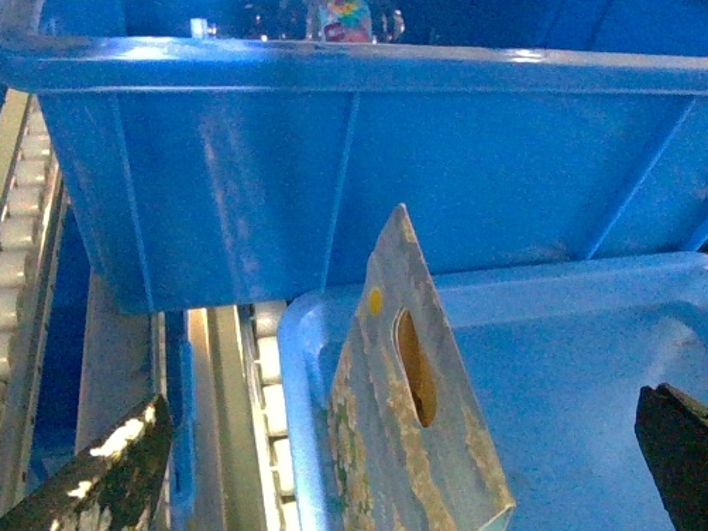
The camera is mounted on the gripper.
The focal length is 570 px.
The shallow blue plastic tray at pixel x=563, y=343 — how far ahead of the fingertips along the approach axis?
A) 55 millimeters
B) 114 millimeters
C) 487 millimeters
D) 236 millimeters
D) 236 millimeters
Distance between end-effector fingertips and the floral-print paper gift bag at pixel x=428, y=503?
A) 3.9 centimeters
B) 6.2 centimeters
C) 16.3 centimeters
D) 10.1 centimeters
D) 10.1 centimeters
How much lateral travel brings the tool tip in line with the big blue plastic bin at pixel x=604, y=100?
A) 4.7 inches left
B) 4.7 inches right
B) 4.7 inches right
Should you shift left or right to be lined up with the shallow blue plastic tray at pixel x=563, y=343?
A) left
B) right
B) right
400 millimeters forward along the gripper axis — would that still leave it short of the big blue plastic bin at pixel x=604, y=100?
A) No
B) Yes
A) No
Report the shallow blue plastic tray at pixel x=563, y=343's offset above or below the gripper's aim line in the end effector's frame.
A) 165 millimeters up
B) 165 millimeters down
B) 165 millimeters down
